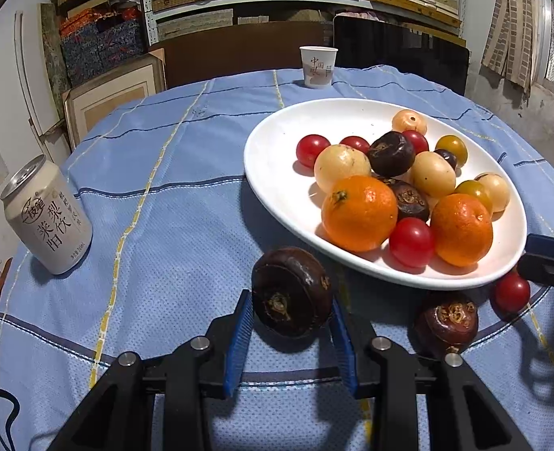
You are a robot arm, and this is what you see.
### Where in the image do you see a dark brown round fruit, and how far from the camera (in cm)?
<291, 293>, 10 centimetres

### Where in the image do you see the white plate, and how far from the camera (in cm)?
<269, 173>, 18 centimetres

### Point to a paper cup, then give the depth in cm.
<318, 67>, 39 centimetres

